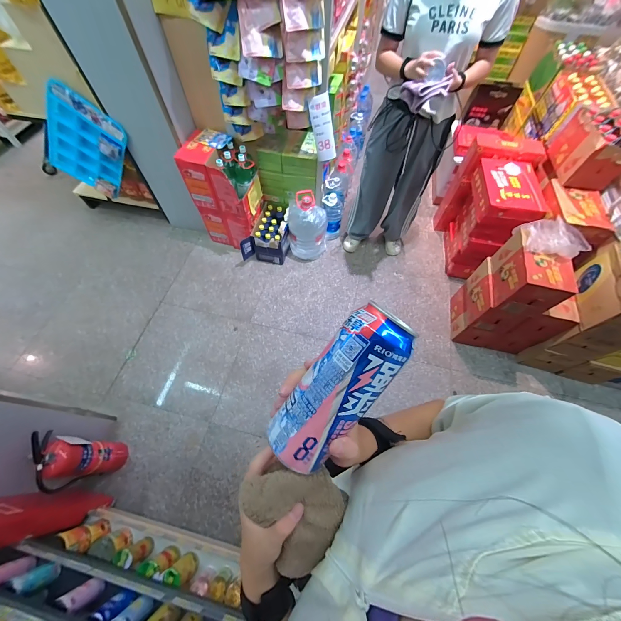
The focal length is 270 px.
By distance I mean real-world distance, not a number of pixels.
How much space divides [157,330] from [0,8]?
1.66m

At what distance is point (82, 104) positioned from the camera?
1.40 meters

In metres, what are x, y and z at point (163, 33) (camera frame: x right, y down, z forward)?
(-0.674, -1.276, 1.241)

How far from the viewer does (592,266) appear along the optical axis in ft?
4.41

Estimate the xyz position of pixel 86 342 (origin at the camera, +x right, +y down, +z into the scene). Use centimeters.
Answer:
(-136.0, 19.3, 164.0)

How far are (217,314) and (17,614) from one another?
1300 mm

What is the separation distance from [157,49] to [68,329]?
1601mm

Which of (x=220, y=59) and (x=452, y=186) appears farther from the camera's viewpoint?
(x=452, y=186)

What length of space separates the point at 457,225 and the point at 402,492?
87.37 inches

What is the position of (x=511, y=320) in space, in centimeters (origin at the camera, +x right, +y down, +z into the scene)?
(99.8, 4.9, 134.3)

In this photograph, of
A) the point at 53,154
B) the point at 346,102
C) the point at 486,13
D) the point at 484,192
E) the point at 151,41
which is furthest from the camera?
the point at 346,102

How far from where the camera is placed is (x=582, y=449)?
0.16 metres

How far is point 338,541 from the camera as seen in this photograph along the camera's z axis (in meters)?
0.25

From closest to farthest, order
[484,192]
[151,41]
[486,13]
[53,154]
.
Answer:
[486,13] < [151,41] < [484,192] < [53,154]

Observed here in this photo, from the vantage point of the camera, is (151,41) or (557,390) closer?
(151,41)

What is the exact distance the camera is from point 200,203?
170.0cm

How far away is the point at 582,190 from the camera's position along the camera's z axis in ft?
4.85

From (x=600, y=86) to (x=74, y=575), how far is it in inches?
137.03

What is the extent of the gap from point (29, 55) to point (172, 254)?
112.5 cm

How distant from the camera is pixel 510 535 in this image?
6.18 inches

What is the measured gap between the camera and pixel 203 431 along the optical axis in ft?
4.61

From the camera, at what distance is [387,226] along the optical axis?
184.5 centimetres

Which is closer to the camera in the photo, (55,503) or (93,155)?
(55,503)
